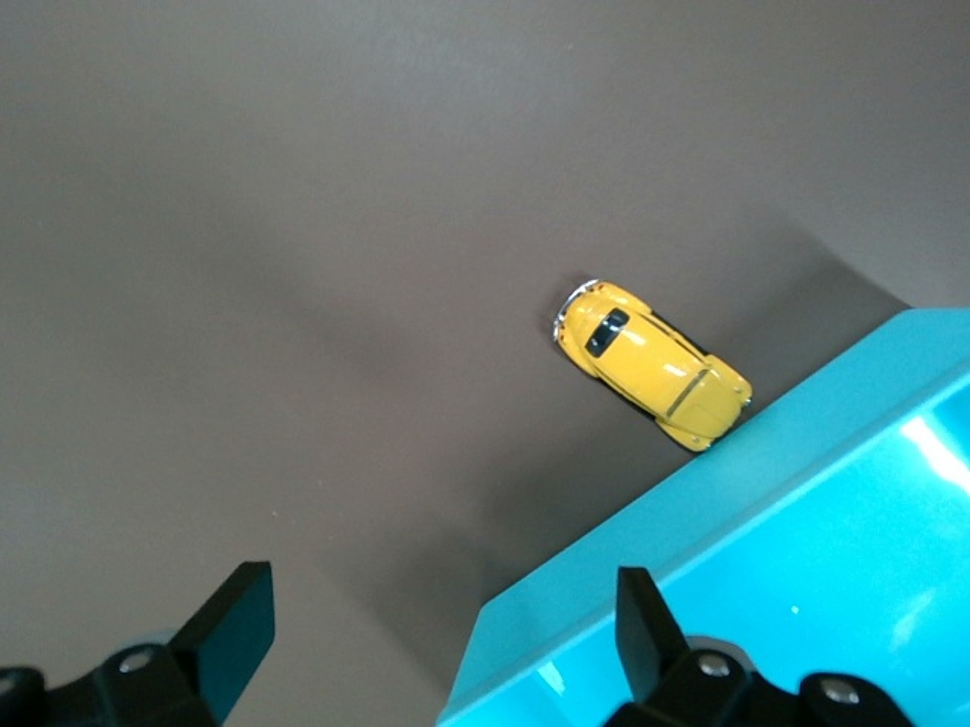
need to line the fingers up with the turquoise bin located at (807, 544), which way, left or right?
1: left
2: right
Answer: 2: right
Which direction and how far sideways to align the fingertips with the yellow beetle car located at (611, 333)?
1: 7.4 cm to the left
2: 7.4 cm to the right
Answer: 2: 7.4 cm to the right
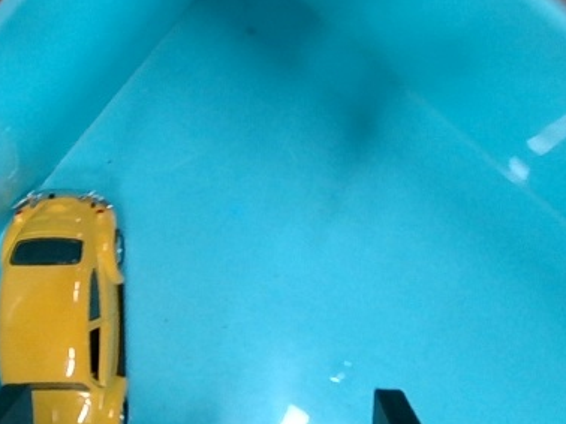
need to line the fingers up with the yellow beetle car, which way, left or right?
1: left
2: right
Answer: 1: left
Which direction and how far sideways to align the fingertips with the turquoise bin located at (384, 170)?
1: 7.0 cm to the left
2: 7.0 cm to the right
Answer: 2: 7.0 cm to the right
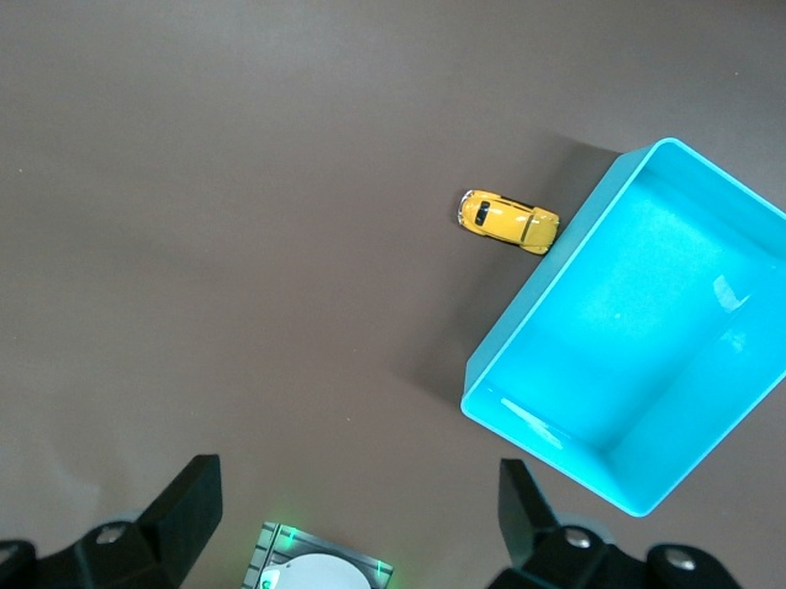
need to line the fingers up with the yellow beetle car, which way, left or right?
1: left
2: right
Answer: 2: right
